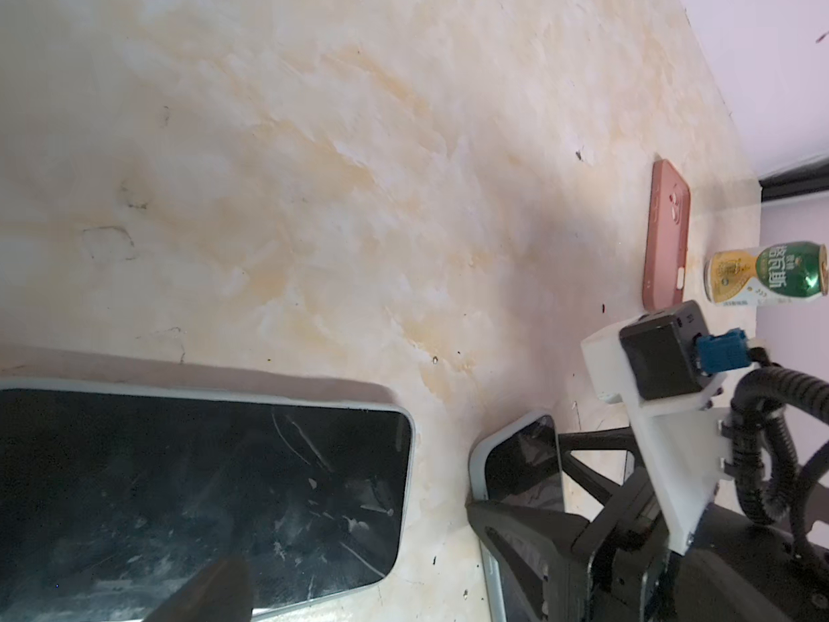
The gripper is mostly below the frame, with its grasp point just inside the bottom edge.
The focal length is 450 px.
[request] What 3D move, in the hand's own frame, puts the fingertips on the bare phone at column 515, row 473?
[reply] Right 3.3cm, then down 10.4cm, then forward 13.8cm
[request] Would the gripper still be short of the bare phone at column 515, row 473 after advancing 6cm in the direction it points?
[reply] Yes
